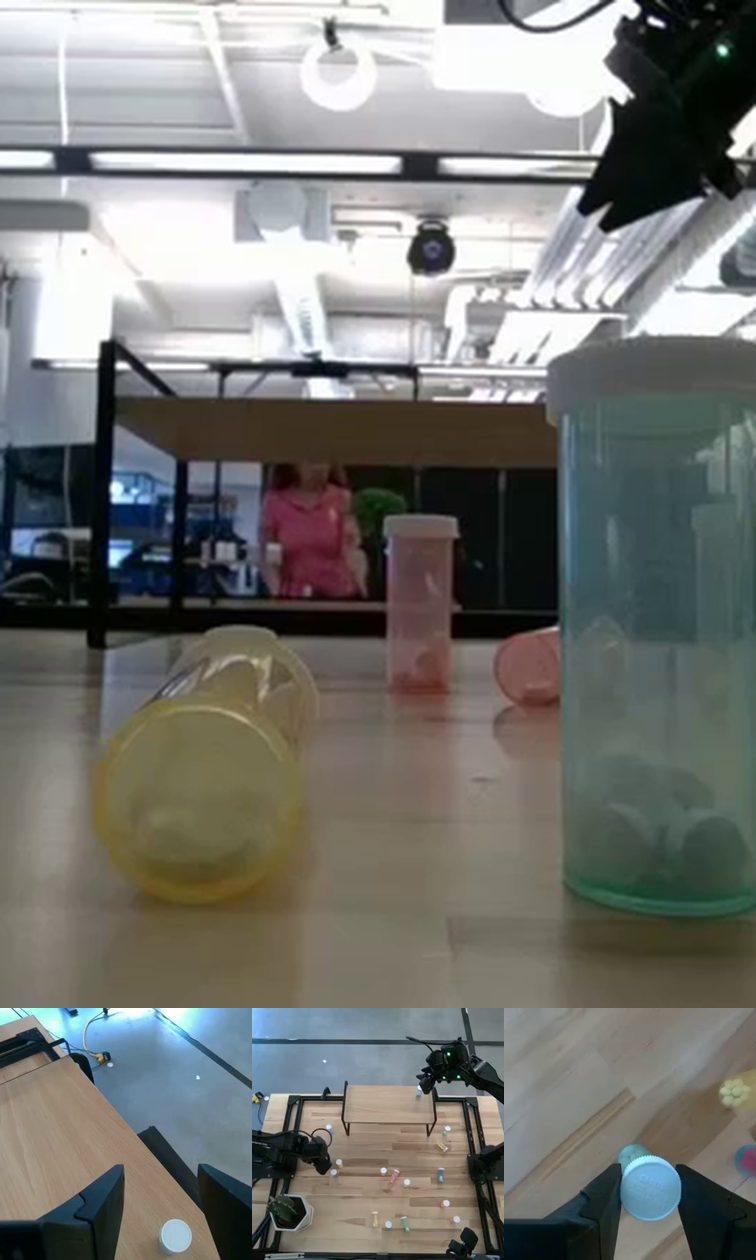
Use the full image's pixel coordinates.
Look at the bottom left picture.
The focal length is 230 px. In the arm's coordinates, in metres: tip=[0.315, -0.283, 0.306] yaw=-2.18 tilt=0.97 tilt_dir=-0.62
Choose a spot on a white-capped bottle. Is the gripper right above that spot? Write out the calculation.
White-capped bottle: pixel (176, 1235)
Going straight down, the gripper lands at: (150, 1239)
Error right in the image ~ 0.019 m
Error up in the image ~ -0.008 m
Image right, in the arm's axes = (cos(yaw), sin(yaw)) = (cos(-2.18), sin(-2.18)) = (-0.572, -0.820)
Image up, in the arm's axes = (-sin(yaw), cos(yaw)) = (0.820, -0.572)
Move = error right * image right + error up * image up = 0.019 * (-0.572, -0.820) + (-0.008) * (0.820, -0.572) = (-0.017, -0.011) m
New position = tip + move = (0.315, -0.283) + (-0.017, -0.011) = (0.298, -0.294) m
Length of the move = sqrt((-0.017)**2 + (-0.011)**2) = 0.02025 m
Lined up (within 0.02 m)? 0.02025 >= 0.02, so no
